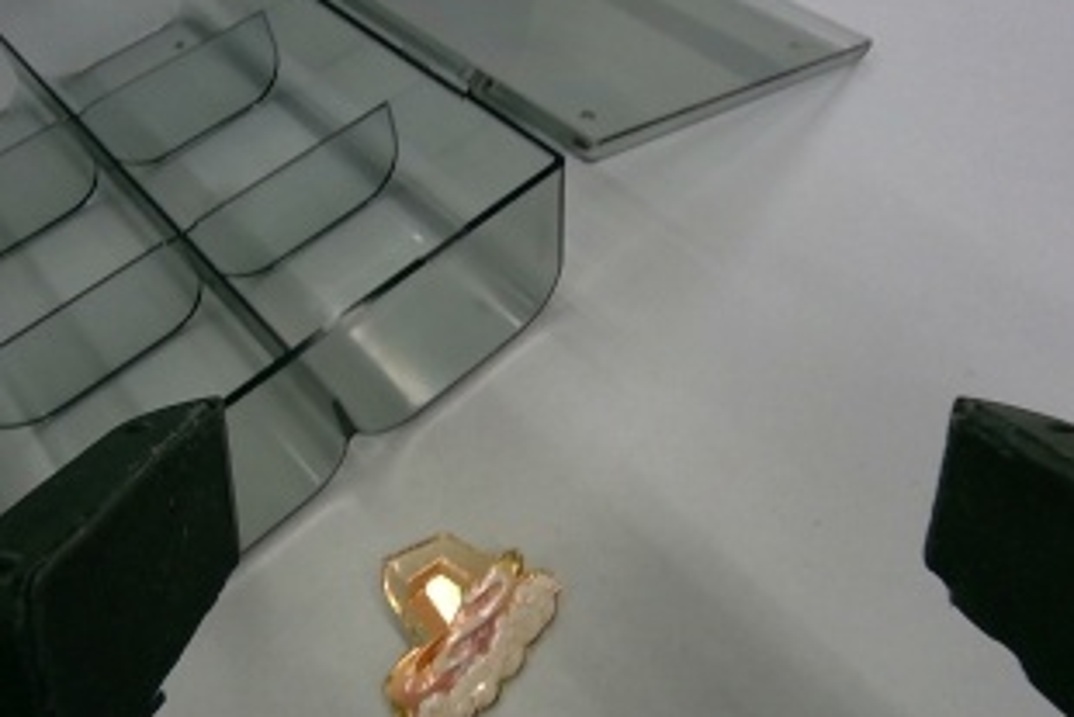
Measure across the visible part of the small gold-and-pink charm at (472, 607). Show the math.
Physical span ≈ 2.9 cm
Endpoints: (472, 549), (472, 715)
Span in pixels = 715 - 549 = 166 px
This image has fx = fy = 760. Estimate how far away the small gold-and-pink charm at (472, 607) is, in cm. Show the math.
Distance from the camera = focal length * physical span / span in pixels = 760 * 2.9 / 166 = 13.3 cm
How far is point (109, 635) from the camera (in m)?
0.06
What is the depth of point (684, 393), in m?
0.16
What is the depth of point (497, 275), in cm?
15.1
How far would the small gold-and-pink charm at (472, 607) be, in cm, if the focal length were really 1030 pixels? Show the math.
Distance from the camera = focal length * physical span / span in pixels = 1030 * 2.9 / 166 = 18.0 cm
